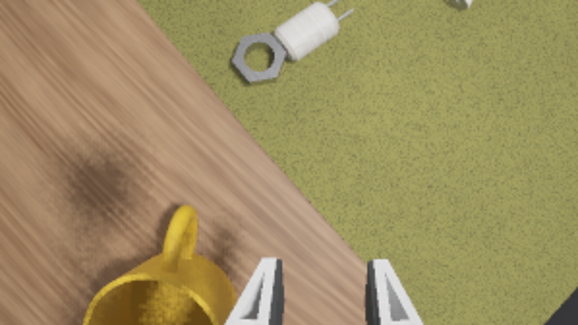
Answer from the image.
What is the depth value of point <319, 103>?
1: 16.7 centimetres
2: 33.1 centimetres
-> 2
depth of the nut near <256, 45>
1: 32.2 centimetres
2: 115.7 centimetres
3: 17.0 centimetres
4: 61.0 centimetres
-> 1
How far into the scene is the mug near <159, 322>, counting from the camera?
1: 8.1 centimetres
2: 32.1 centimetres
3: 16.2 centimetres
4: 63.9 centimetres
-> 2
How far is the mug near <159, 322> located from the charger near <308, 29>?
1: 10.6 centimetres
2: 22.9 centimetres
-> 2
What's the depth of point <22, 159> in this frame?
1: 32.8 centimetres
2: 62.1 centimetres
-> 1
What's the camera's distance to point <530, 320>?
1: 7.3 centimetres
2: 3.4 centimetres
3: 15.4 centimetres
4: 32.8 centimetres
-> 4
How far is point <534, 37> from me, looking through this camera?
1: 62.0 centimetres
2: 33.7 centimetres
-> 2
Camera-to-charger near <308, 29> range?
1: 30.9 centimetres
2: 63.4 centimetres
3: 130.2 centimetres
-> 1
